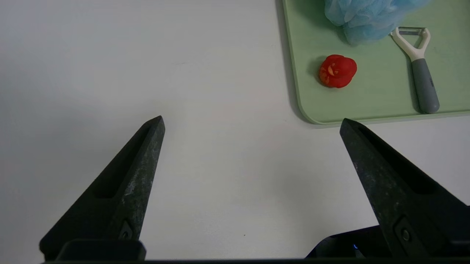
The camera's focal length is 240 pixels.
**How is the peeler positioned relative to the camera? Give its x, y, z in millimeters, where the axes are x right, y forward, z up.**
(285, 344, 49)

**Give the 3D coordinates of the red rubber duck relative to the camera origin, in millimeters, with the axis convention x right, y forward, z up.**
(136, 308, 84)

